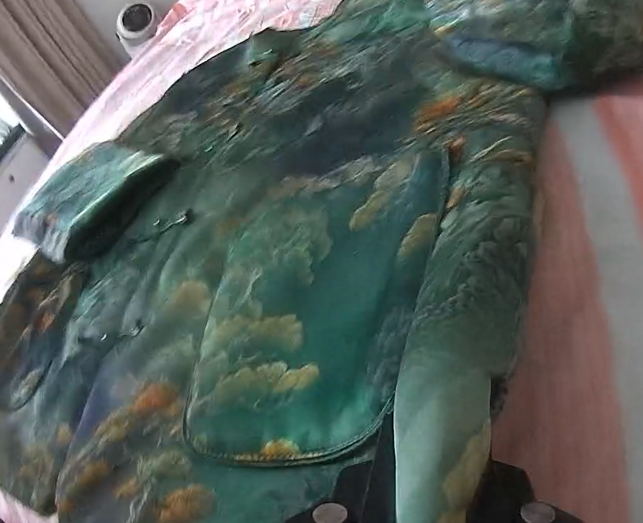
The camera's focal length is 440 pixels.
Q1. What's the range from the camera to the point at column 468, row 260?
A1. Roughly 15.5 centimetres from the viewpoint.

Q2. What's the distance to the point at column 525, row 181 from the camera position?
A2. The point at column 525, row 181 sits about 18.6 centimetres away.

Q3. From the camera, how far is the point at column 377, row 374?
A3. It's about 15.5 centimetres away.

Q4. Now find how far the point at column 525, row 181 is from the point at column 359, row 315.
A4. 9.7 centimetres

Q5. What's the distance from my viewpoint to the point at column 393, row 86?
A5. That's 30.7 centimetres.

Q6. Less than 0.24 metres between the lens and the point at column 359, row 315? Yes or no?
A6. Yes

